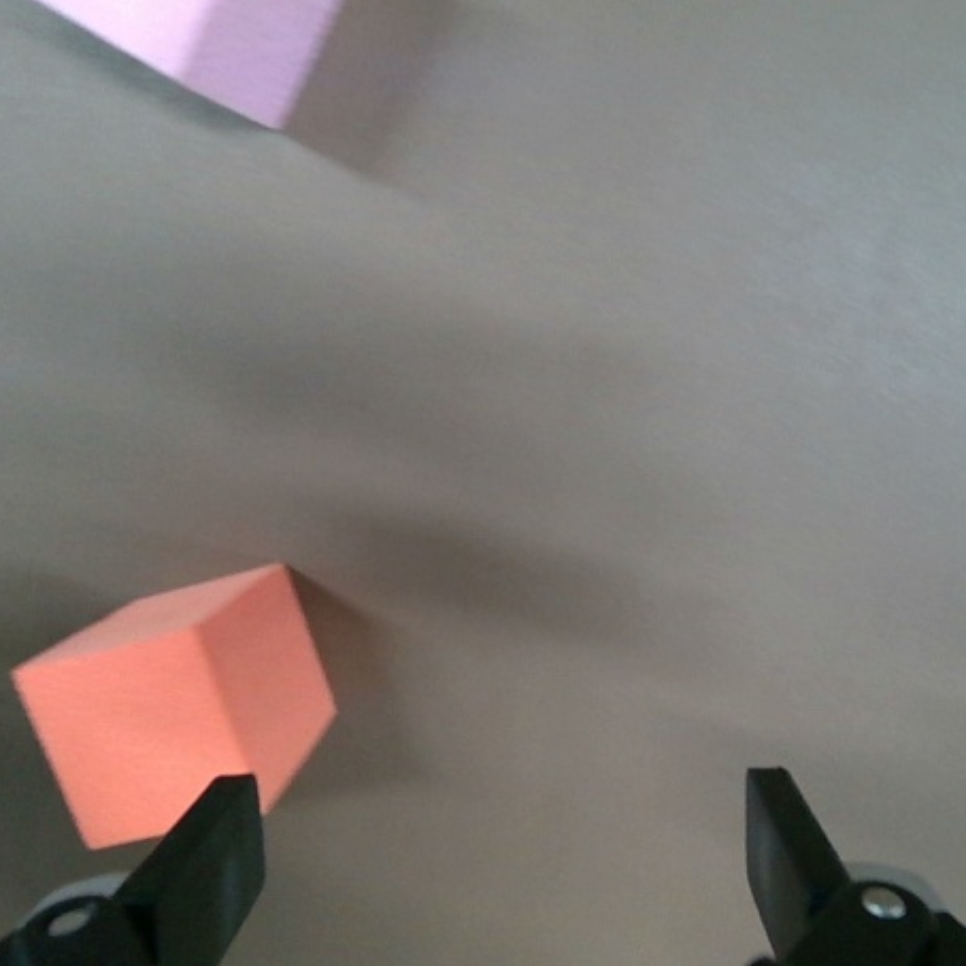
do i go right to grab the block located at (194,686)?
no

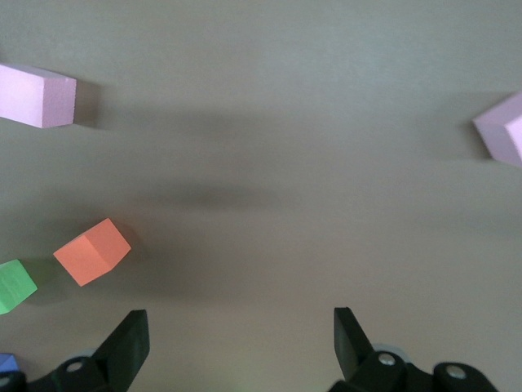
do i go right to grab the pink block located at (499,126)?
yes

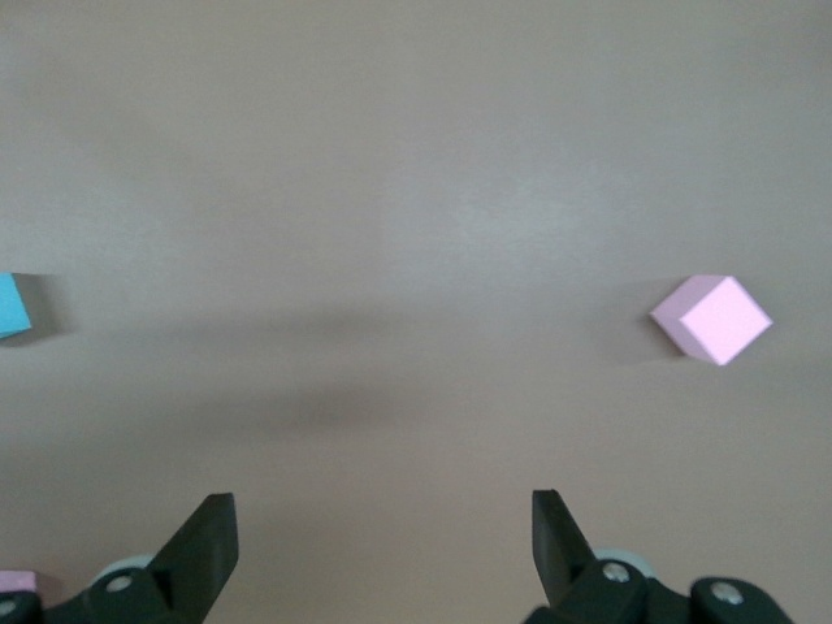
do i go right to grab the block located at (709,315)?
yes

